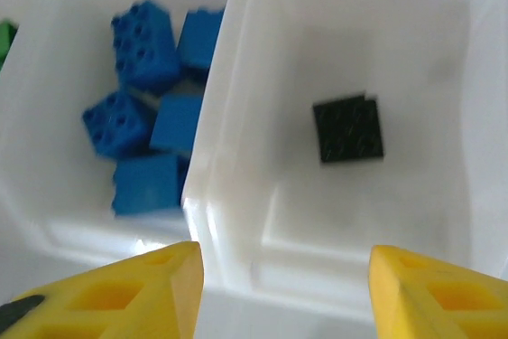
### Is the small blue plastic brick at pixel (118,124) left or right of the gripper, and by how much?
Left: 9.8 cm

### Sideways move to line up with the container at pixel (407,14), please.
Right: 7.2 cm

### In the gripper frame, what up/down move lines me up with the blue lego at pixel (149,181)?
Down: 4.0 cm

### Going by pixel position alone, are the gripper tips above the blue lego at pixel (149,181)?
No

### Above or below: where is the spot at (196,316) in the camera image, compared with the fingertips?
Below

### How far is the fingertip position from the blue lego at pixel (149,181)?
13.1 cm

